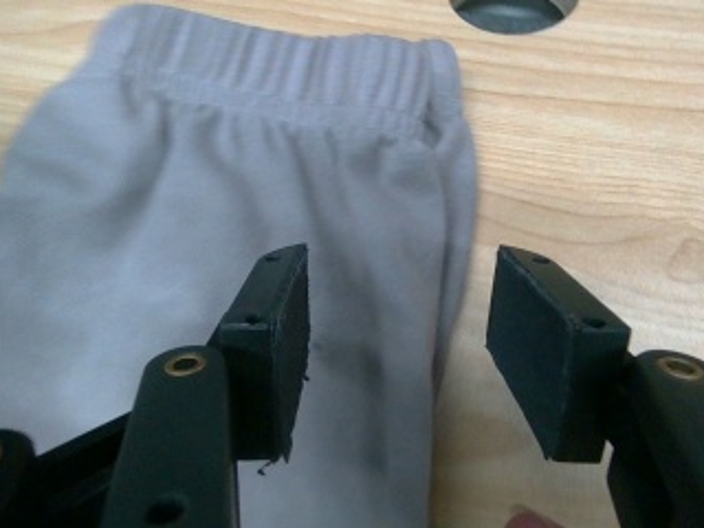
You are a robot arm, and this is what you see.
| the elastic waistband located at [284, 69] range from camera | 179 millimetres |
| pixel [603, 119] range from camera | 156 millimetres |
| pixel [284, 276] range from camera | 86 millimetres |
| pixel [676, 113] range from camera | 154 millimetres |
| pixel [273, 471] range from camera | 97 millimetres |
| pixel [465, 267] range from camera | 139 millimetres |
